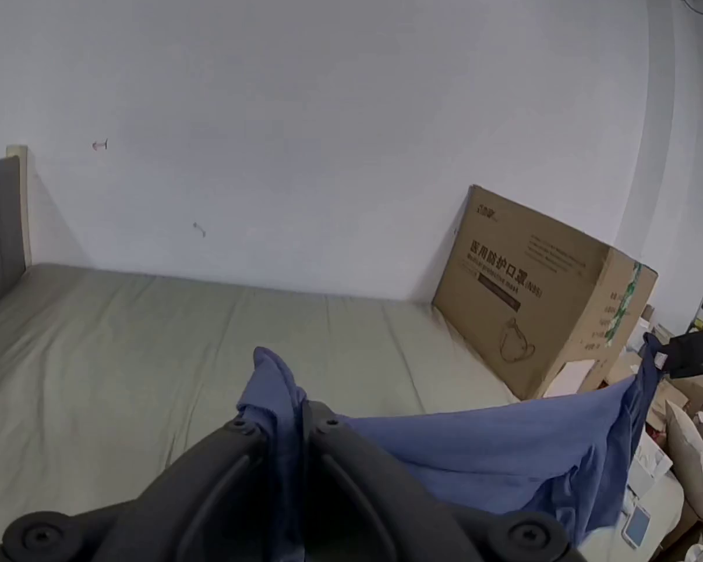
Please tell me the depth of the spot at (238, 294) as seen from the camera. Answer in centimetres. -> 95.9
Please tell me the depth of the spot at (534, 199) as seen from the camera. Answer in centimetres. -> 133.8
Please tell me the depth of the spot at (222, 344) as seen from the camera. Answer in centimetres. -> 72.5
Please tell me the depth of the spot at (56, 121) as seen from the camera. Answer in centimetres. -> 60.2
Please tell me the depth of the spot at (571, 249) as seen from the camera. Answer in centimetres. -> 80.3
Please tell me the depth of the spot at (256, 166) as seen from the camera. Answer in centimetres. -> 89.7
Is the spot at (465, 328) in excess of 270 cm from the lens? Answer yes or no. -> no
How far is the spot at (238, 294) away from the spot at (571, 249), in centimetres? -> 97.4
